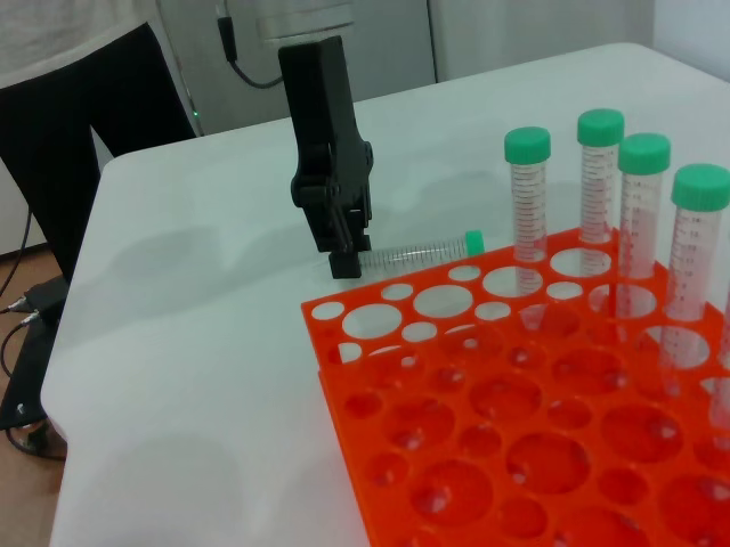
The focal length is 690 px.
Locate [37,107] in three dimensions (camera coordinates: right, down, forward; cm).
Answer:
(-59.0, -29.7, 123.0)

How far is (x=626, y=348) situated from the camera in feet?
1.021

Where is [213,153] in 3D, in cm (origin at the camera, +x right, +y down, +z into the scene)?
(-16.5, -12.8, 72.1)

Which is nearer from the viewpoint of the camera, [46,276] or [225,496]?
[225,496]

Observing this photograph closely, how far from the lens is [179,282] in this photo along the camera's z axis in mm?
522

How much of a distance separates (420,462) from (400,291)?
0.119 meters

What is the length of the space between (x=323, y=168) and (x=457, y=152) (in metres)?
0.251

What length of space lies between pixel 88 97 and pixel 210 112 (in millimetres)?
670

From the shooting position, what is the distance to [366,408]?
31.3 cm

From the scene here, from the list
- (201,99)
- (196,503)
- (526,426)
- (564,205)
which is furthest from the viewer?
(201,99)

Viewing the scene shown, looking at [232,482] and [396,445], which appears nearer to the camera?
[396,445]

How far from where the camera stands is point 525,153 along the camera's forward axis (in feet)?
1.107

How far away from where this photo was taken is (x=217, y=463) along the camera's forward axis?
0.368 metres

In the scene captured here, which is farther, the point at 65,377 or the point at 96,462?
the point at 65,377

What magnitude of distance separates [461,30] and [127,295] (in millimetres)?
1238

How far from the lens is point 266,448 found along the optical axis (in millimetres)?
372

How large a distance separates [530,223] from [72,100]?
1.131 m

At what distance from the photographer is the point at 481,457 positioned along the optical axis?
272 millimetres

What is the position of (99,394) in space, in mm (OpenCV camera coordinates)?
(-166, 73, 426)

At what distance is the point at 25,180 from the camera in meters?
1.319

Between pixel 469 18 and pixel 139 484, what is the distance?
1348 millimetres

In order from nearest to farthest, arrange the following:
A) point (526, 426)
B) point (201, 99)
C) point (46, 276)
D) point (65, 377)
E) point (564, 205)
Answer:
1. point (526, 426)
2. point (65, 377)
3. point (564, 205)
4. point (201, 99)
5. point (46, 276)

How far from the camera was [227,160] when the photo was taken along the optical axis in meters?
0.703
